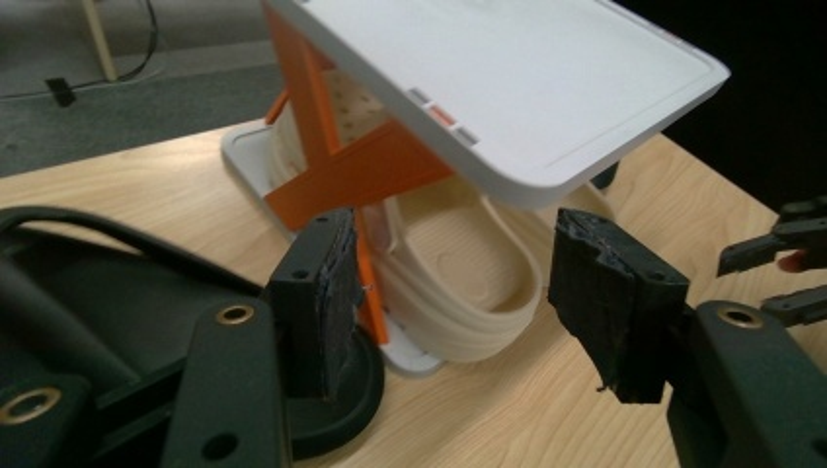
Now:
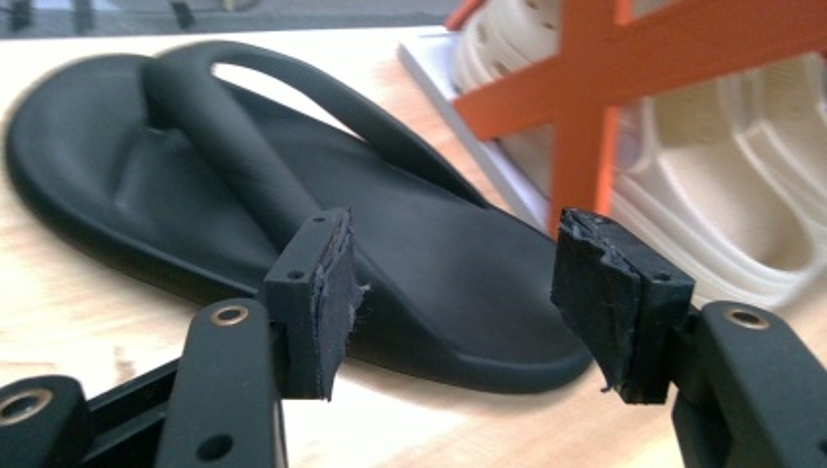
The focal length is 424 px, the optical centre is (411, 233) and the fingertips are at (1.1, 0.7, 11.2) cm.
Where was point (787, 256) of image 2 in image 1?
[521, 296]
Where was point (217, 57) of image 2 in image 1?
[20, 219]
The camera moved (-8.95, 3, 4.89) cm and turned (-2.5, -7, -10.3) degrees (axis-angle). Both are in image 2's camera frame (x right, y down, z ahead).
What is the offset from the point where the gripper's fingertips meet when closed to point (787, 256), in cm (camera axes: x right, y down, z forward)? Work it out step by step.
In image 1: (521, 296)
Lens distortion: small
With the camera's turn undone = (521, 296) rotated by (2.5, 7, 10.3) degrees = (565, 303)
Shift in x = 565 - 787 = -222 px
Pixels from centre = 565 - 411 = 154 px
Depth = (focal length * move right - pixels from centre * move ahead) / shift = (424 * (-8.95) - 154 * 4.89) / (-222) = (-3794.8 - 753.06) / (-222) = -4547.86 / (-222) = 20.5 cm
Right of the camera ≈ 18.4 cm
Down from the camera ≈ 1.1 cm
From the fingertips = (right, down, depth) - fingertips = (18.4, 1.1, 20.5) - (1.1, 0.7, 11.2) = (17.3, 0.4, 9.3) cm
Between the fingers? no
